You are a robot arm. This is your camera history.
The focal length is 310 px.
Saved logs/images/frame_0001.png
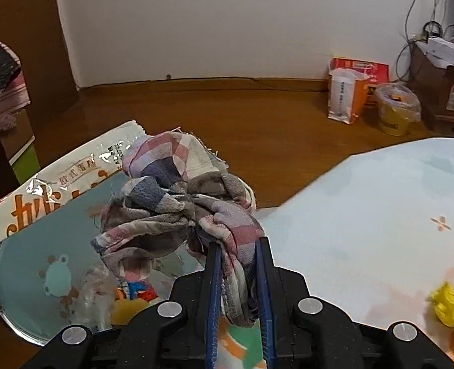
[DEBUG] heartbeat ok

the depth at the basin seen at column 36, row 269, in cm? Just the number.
30
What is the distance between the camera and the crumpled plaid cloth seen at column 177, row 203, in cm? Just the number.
12
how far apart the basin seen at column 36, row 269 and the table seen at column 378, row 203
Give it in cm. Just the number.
37
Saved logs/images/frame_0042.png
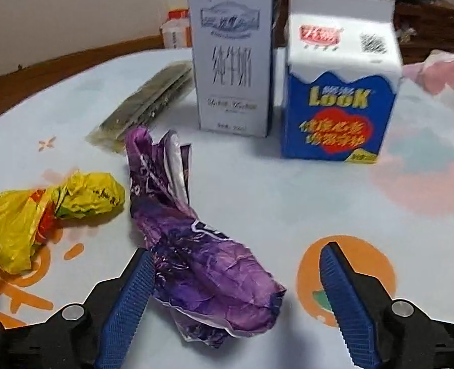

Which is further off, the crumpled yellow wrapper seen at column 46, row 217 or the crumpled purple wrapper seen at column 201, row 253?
crumpled yellow wrapper
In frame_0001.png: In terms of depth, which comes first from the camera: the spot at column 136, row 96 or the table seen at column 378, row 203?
table seen at column 378, row 203
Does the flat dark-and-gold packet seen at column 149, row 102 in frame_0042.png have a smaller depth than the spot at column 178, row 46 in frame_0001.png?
yes
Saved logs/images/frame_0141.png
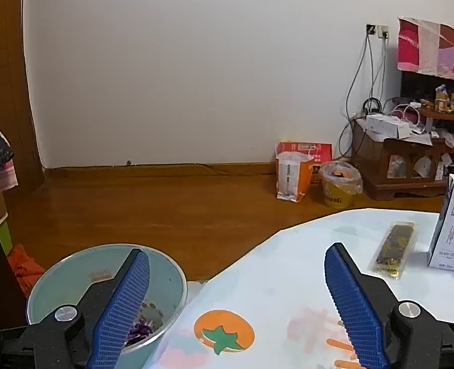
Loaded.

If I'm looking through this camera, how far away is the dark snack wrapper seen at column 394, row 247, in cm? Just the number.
39
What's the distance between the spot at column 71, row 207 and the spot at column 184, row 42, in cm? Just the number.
128
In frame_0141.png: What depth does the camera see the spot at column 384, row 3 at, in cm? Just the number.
164
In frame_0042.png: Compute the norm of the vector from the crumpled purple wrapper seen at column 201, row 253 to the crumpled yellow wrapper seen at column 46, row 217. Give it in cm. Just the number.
10
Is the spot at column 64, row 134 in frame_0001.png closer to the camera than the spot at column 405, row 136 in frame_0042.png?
no
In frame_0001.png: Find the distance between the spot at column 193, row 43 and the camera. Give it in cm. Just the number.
187
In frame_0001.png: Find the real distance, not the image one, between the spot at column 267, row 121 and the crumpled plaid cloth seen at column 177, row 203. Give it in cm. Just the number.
155
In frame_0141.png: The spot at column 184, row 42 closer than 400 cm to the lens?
yes
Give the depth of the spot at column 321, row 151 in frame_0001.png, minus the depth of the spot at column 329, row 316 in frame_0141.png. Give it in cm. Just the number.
107
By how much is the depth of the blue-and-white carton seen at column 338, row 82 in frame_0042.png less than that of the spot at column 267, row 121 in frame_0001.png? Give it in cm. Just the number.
145
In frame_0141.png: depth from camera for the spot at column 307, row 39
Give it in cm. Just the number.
180
